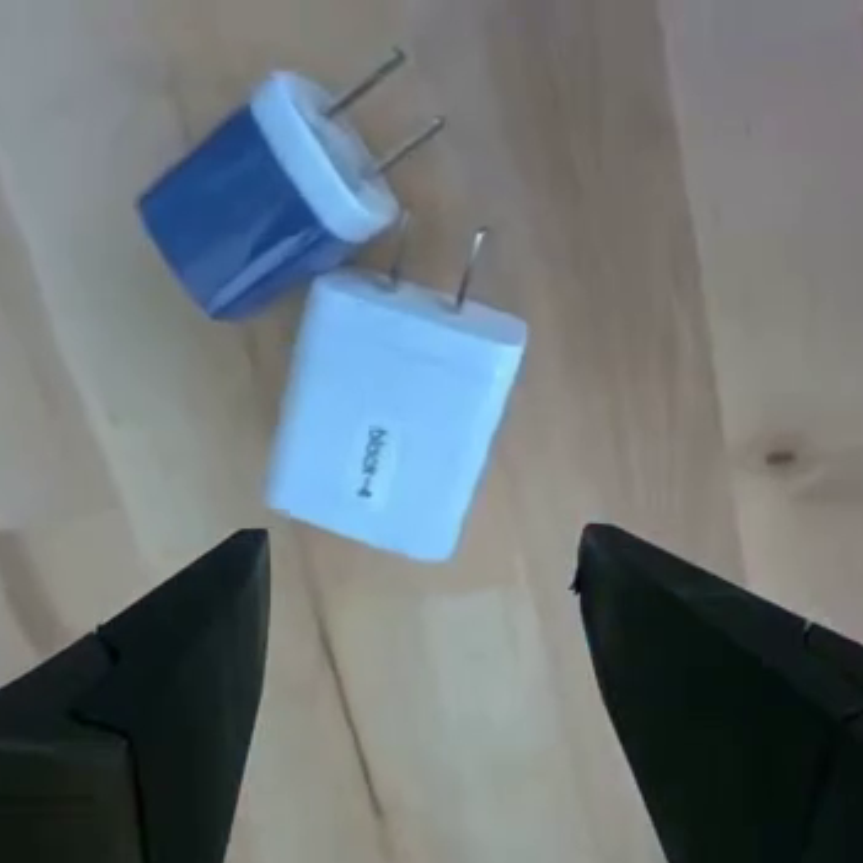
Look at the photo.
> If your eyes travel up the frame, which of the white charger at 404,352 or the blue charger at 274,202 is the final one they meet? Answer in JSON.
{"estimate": "the blue charger"}
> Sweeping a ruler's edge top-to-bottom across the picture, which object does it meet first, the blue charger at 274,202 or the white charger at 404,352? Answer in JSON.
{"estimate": "the blue charger"}
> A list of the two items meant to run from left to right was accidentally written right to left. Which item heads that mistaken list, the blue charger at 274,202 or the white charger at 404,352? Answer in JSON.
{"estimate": "the white charger"}
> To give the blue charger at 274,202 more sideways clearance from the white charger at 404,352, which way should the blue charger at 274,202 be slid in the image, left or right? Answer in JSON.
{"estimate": "left"}
